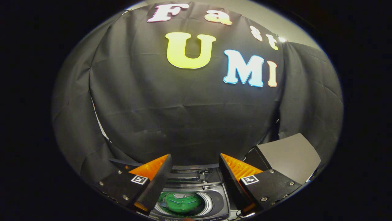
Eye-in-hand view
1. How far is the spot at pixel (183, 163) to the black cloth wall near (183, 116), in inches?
21.7 in
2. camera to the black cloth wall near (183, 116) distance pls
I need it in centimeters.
66.8 cm
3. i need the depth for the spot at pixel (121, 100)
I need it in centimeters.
45.0 cm
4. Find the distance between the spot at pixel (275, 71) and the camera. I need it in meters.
0.640 m
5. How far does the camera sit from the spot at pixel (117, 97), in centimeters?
42.7 cm
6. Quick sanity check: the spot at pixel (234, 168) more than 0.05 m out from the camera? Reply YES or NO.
YES
